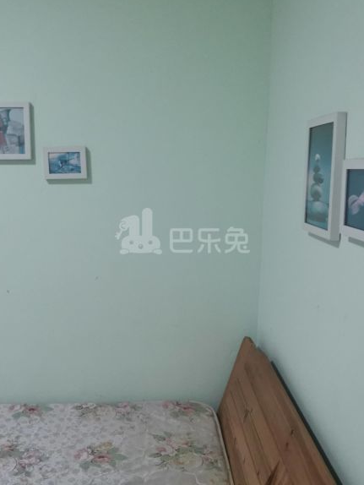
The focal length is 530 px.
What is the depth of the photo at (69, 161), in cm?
205.9
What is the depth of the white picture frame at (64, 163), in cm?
205.9
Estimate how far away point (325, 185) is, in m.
1.32
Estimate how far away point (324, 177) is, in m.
1.32
